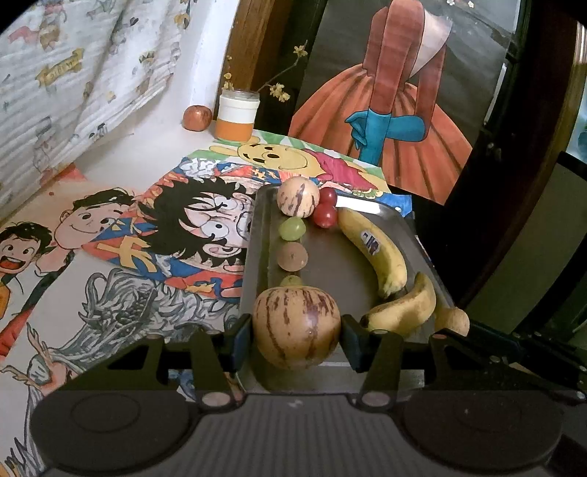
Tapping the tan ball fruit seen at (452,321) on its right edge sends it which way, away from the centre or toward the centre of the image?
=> toward the centre
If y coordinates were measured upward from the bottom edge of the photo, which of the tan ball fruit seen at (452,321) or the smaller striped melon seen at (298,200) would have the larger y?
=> the smaller striped melon
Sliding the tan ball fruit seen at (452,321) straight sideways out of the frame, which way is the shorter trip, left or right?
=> right
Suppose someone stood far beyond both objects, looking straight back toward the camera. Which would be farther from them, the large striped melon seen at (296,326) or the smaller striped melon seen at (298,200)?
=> the large striped melon
